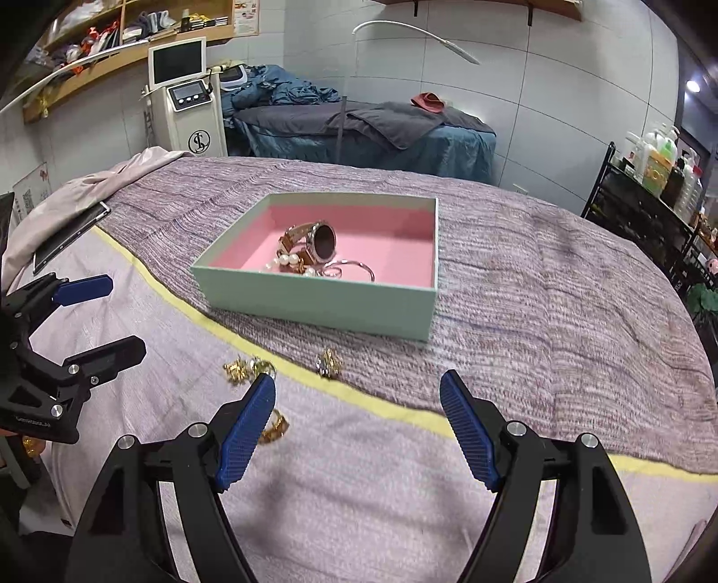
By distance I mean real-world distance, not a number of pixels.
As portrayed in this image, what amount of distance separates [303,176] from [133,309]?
358 mm

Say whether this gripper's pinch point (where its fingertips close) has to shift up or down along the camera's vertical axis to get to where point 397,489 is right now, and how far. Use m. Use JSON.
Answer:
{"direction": "down", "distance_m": 0.062}

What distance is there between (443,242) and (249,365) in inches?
9.02

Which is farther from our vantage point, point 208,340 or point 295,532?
point 208,340

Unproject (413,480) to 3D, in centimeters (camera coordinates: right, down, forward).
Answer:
(2.9, 9.6, 12.4)

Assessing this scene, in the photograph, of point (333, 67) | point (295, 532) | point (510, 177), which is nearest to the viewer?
point (295, 532)

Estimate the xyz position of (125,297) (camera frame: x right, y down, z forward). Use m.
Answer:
(-0.263, -0.006, 0.227)

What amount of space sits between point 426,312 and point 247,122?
180.9 cm

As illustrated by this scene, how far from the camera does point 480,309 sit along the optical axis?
0.698 ft

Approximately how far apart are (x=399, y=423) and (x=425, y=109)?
962 millimetres

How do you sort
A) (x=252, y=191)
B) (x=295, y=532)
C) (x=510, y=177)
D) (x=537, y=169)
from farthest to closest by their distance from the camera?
(x=510, y=177), (x=537, y=169), (x=252, y=191), (x=295, y=532)

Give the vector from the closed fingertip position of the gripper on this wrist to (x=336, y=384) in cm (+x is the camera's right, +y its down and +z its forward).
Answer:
(-1.6, 1.7, 4.6)

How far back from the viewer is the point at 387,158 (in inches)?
32.17

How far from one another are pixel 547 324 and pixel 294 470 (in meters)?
0.22

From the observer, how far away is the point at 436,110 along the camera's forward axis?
744mm

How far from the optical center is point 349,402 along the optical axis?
0.16 meters

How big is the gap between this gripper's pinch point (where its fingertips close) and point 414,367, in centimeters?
6.4

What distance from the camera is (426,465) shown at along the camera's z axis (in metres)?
0.13

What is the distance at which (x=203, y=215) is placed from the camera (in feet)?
1.17

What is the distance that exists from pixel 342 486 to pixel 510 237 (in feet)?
0.98

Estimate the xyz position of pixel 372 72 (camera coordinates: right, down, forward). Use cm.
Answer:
(9.1, -151.0, 134.3)

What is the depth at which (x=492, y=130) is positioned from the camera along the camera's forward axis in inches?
36.69

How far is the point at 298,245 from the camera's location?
298 millimetres

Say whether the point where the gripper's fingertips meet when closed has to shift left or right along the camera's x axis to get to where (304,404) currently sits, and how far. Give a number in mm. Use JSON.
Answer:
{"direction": "left", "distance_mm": 35}

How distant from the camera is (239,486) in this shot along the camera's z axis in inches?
4.71

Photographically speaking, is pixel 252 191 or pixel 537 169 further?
pixel 537 169

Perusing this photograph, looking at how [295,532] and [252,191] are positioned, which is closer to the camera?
[295,532]
